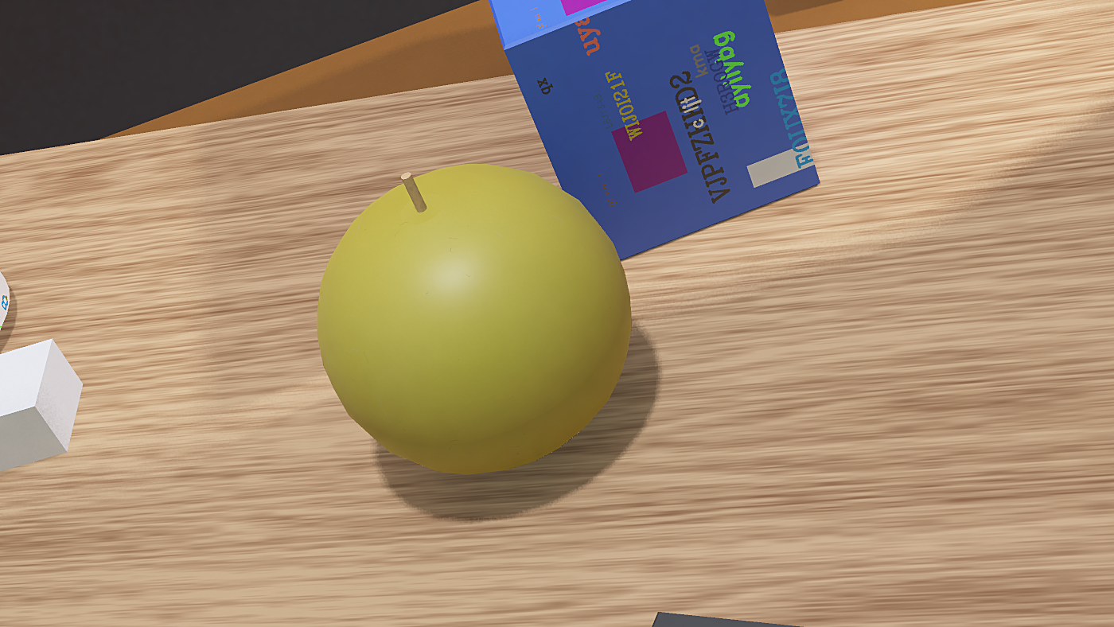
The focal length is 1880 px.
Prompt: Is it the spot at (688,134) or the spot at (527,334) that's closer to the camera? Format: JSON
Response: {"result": "spot at (527,334)"}

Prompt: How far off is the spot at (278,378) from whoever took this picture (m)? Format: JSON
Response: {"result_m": 0.532}

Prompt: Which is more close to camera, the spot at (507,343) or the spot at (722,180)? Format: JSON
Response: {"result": "spot at (507,343)"}

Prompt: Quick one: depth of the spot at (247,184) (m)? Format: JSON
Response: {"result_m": 0.616}

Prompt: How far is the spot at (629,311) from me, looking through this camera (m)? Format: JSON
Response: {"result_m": 0.458}

